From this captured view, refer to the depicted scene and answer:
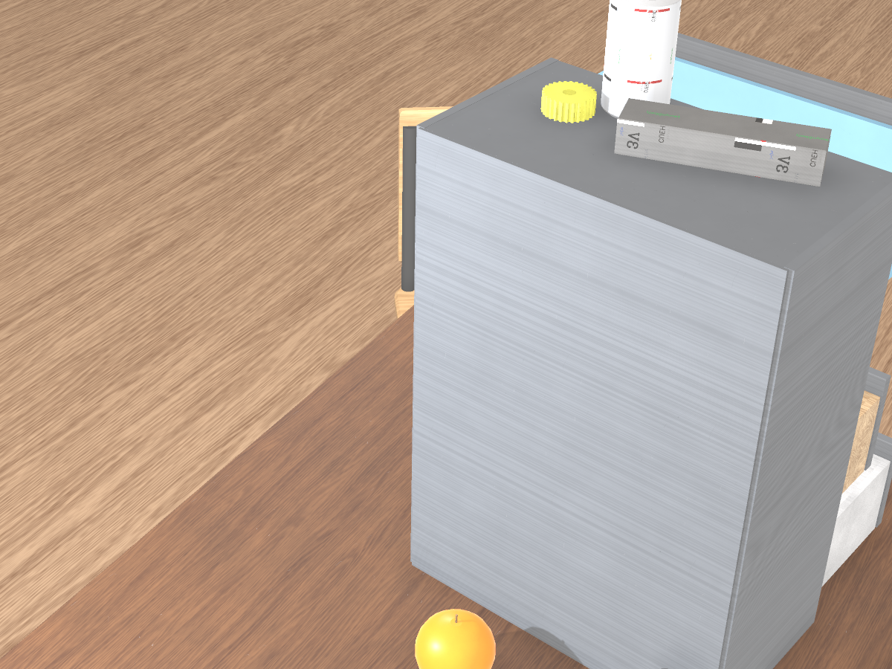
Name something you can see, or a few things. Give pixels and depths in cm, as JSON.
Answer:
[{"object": "box", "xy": [722, 141], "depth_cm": 135.0}]

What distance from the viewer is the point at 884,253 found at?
138.4cm

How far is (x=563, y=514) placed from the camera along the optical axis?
59.99 inches

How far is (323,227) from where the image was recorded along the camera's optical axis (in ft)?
13.721

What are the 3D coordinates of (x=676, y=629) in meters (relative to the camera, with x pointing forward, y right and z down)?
(1.487, 0.226, 0.289)

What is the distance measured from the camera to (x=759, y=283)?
124.6 cm

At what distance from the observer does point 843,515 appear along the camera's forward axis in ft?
5.447

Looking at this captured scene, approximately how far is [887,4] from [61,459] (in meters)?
3.759

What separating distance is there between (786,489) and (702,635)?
171mm

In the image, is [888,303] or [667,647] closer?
[667,647]

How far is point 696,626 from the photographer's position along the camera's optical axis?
1.467m

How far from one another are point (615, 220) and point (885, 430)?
2.332 meters

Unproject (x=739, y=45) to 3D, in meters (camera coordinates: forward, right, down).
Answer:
(5.319, 1.029, -1.013)

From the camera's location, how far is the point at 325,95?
16.061 feet

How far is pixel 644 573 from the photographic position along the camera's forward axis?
4.866 feet

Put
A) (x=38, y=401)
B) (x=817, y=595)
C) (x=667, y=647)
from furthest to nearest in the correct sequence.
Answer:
(x=38, y=401) → (x=817, y=595) → (x=667, y=647)

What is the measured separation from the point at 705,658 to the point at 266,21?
427.2cm

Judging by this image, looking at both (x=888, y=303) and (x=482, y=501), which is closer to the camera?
(x=482, y=501)
